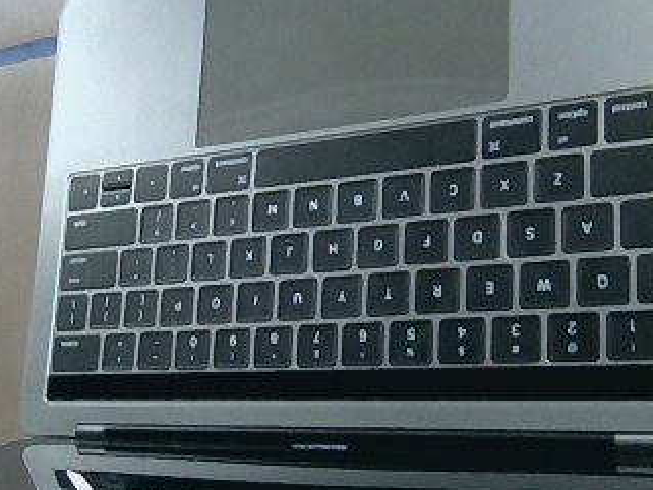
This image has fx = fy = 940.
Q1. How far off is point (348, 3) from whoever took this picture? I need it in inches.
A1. Depth: 15.4 inches.

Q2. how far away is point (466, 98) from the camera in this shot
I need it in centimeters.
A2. 35.5 centimeters or so.

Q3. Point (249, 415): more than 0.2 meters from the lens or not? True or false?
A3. True.

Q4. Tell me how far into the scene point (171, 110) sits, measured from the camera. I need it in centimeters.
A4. 41.8 centimeters, roughly.

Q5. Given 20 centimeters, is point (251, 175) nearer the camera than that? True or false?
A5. False.

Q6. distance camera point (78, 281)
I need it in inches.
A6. Around 16.4 inches.

